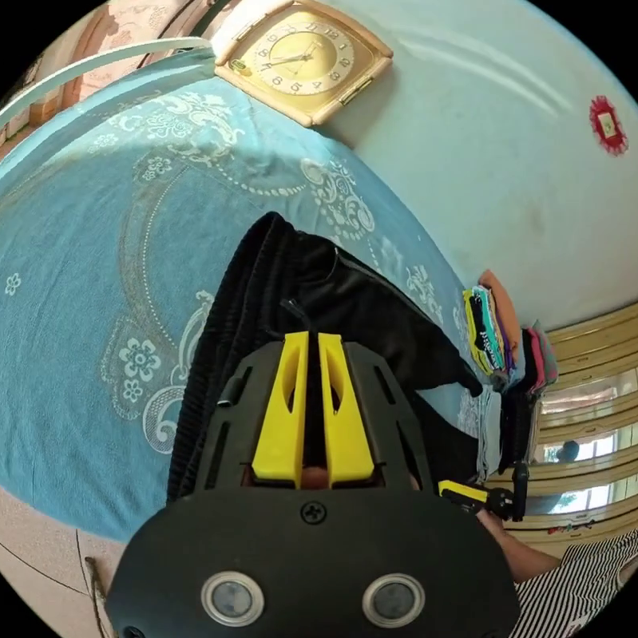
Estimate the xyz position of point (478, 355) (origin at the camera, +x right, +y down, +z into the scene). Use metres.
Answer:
(0.785, 0.160, 0.933)

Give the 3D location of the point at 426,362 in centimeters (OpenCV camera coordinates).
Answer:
(27.4, 10.6, 52.6)

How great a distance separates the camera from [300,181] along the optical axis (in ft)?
1.428

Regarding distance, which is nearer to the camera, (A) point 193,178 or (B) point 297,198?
(A) point 193,178

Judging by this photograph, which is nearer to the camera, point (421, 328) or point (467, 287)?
point (421, 328)

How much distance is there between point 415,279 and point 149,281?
2.195ft

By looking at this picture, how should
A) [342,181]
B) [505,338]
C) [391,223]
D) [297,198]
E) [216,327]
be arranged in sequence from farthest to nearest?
[505,338] → [391,223] → [342,181] → [297,198] → [216,327]

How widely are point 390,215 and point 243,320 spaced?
64.9 centimetres

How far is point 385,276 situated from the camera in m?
0.536

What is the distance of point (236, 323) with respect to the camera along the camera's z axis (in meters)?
0.237

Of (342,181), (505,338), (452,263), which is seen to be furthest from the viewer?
(452,263)

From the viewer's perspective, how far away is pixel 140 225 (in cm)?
20.8

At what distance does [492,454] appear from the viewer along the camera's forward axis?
2.499 ft

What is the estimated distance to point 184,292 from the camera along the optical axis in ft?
0.744

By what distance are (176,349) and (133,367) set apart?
1.91 inches

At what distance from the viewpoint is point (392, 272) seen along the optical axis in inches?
22.38

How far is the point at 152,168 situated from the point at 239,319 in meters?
0.271

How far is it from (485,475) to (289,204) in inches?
47.88

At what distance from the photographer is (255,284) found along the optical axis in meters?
0.264

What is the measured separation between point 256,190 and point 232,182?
0.146ft

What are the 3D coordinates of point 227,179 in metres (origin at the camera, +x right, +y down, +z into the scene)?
(-0.146, -0.231, 0.312)

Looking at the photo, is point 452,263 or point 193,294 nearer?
point 193,294

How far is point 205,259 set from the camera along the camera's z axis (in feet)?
0.839
